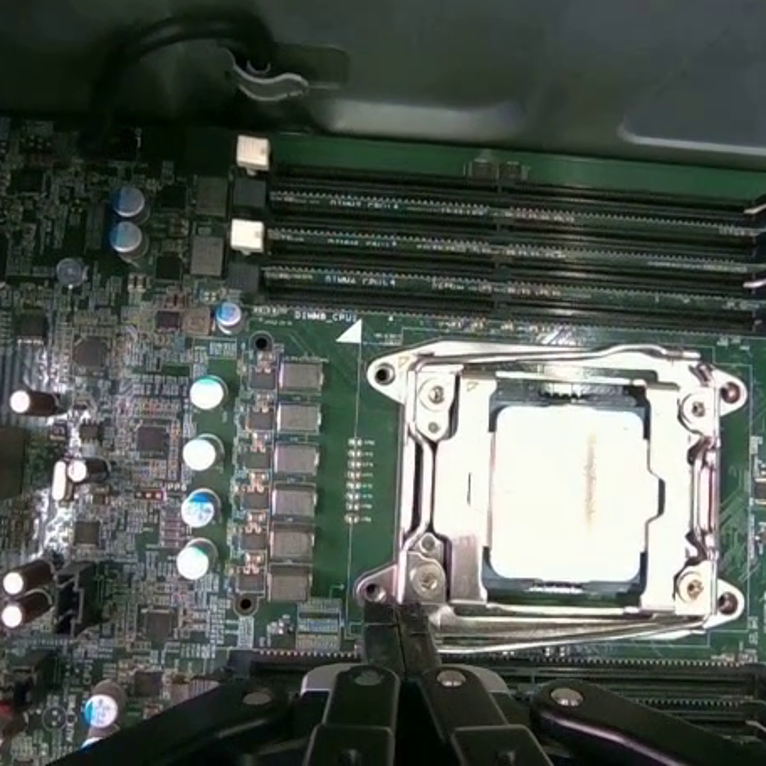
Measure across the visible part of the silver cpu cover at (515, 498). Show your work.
Actual size ~ 8.2 cm
Edges: (400, 496), (718, 502)
Size in the image = sqrt((718 - 400)**2 + (502 - 496)**2) = 318 px
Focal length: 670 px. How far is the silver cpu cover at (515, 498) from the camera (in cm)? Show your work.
Distance = focal length * actual size / size in the image = 670 * 8.2 / 318 = 17.3 cm
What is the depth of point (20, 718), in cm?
16.0
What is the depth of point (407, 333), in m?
0.174
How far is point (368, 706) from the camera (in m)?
0.096
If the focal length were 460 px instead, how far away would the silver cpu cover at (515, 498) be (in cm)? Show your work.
Distance = focal length * actual size / size in the image = 460 * 8.2 / 318 = 11.9 cm
